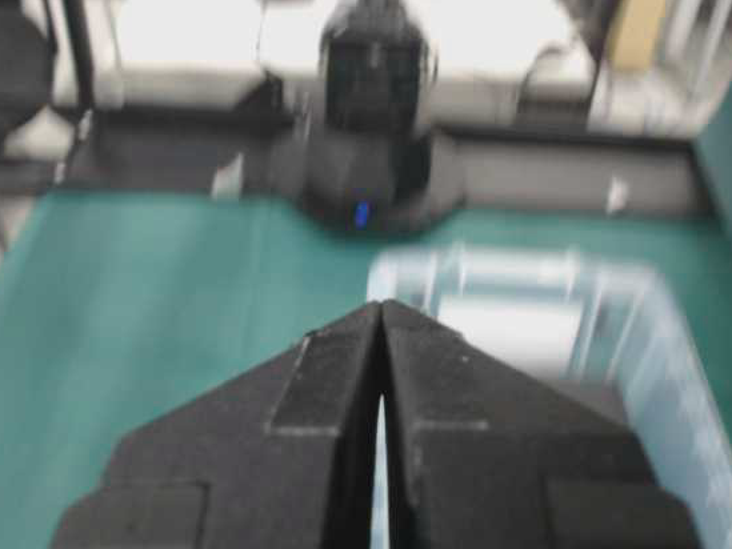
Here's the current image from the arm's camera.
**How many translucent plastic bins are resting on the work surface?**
One translucent bin

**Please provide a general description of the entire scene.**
Two dark gripper fingers extend from the bottom of the view over a flat green surface, with a translucent plastic bin on the right. Behind the surface, a dark horizontal frame crosses the scene, with a bulky black device at its centre. The background is bright and blurred.

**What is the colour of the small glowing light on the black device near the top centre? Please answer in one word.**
Blue

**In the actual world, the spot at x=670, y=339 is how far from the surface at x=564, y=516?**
468mm.

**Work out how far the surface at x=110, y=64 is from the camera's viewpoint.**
1094mm.

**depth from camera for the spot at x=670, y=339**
516mm.

